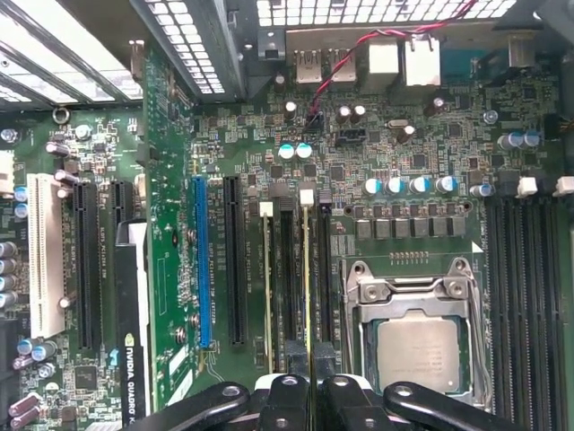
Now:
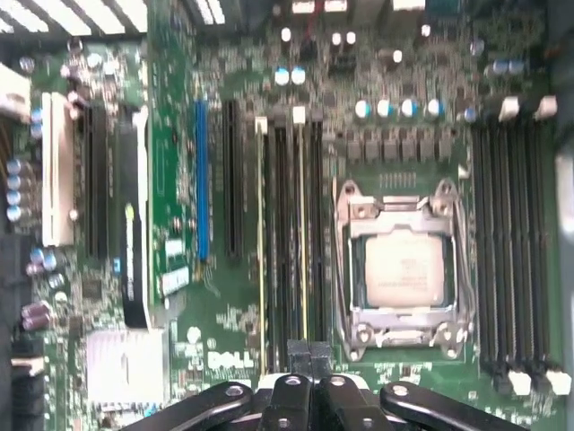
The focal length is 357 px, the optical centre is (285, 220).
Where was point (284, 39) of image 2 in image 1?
[288, 108]
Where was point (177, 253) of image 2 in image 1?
[180, 363]
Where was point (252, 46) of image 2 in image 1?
[253, 115]
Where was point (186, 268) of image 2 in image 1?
[189, 370]
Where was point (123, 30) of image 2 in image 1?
[113, 98]
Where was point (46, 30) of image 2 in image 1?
[28, 100]
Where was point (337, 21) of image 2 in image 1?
[344, 88]
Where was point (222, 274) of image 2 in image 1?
[226, 359]
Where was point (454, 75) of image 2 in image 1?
[467, 145]
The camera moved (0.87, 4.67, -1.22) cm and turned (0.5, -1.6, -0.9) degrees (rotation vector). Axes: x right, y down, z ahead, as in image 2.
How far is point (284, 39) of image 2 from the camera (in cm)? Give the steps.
In image 1: (288, 108)
Lens distortion: small
With the camera's turn undone = (288, 108) rotated by (-0.5, 1.6, 0.9) degrees = (300, 111)
Shift in y = 111 − 39 = 72 px
Pixels from centre = 111 − 220 = -109 px
Depth = (focal length × move down − pixels from centre × move ahead) ÷ shift = (357 × 4.67 − (-109) × (-1.22)) ÷ 72 = (1667.19 − 132.98) ÷ 72 = 1534.21 ÷ 72 = 21.3 cm
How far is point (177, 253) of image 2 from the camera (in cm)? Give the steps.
In image 1: (180, 363)
Lens distortion: small
With the camera's turn undone = (180, 363) rotated by (-0.5, 1.6, 0.9) degrees = (188, 364)
Shift in y = 364 − 253 = 111 px
Pixels from centre = 364 − 220 = 144 px
Depth = (focal length × move down − pixels from centre × move ahead) ÷ shift = (357 × 4.67 − 144 × (-1.22)) ÷ 111 = (1667.19 − (-175.68)) ÷ 111 = 1842.87 ÷ 111 = 16.6 cm
